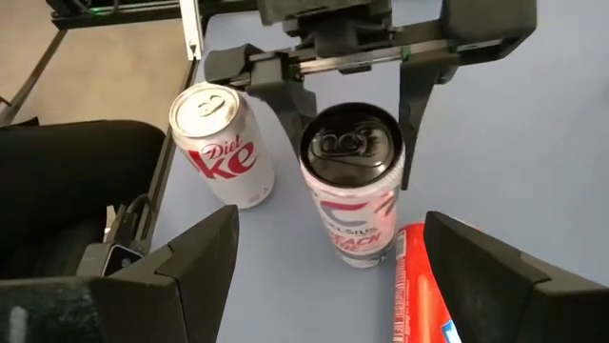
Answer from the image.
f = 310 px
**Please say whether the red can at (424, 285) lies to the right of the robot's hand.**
Yes.

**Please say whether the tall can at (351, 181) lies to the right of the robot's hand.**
Yes.

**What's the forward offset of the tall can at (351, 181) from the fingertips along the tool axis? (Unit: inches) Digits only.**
2.2

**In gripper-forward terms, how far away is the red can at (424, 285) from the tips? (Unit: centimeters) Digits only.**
8.0

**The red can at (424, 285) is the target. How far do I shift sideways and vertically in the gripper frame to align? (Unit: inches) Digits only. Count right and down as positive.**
[2.9, 3.7]

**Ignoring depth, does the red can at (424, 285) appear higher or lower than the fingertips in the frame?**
Lower.

